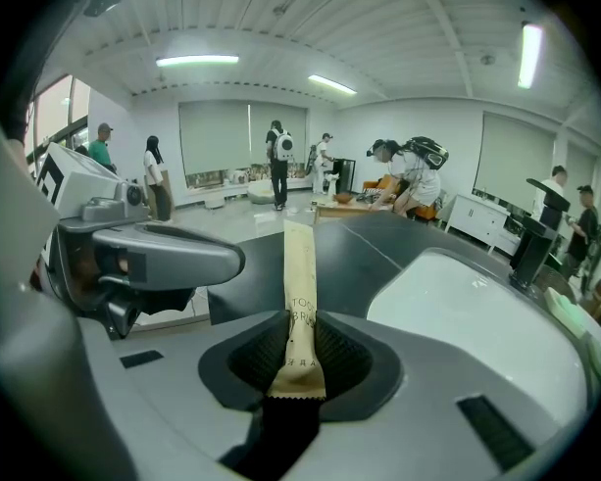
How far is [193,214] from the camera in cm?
269.1

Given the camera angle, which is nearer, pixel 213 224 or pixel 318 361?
pixel 318 361

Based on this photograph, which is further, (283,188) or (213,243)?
(283,188)

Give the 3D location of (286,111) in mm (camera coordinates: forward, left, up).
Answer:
(3241, 379, 3510)

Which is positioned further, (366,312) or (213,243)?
(366,312)

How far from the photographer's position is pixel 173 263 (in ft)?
0.249

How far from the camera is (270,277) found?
0.165m

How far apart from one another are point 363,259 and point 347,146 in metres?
4.692

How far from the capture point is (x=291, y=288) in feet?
0.420

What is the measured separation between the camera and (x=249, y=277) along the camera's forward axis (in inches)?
6.43

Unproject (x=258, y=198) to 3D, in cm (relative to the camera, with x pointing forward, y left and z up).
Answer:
(305.1, 90.7, 90.8)

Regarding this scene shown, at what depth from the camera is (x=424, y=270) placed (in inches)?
7.14

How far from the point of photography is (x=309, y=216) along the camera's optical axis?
105.66 inches

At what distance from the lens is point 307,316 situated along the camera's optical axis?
10.9cm

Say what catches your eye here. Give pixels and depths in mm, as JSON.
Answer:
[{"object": "long paper packet", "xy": [298, 272], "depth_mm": 140}]

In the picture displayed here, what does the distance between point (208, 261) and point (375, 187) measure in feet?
12.783

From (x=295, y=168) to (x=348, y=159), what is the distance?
62.83 inches

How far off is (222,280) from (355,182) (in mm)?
4557
